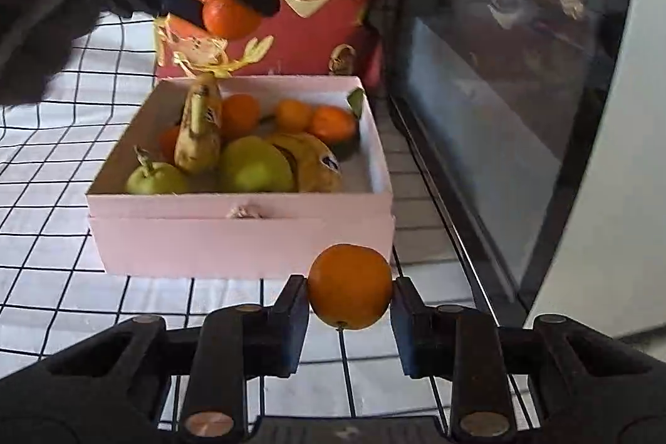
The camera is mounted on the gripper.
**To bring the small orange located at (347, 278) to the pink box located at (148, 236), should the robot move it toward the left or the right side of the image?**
left

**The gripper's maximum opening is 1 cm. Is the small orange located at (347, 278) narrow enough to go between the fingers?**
no

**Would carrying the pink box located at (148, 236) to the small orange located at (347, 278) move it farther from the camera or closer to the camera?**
closer

